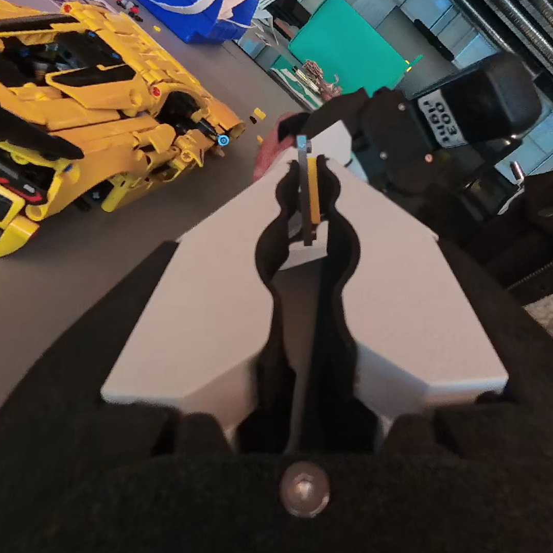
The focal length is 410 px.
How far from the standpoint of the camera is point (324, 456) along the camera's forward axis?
58 millimetres

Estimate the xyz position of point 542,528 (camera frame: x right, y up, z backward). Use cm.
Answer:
(3.0, -2.7, -5.0)

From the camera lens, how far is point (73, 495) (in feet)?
0.199

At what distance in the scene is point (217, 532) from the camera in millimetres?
53

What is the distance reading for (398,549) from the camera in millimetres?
50

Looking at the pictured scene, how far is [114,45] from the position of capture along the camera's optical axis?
0.216 m

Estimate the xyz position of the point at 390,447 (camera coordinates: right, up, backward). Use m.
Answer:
(0.016, -0.022, -0.061)

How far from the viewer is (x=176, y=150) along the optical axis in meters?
0.249

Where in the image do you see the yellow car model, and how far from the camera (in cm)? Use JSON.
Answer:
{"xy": [34, 102], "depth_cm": 16.5}

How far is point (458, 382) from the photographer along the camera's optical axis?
0.068 metres

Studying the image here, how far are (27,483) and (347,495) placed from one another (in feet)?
0.135

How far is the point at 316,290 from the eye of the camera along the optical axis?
1.116 feet
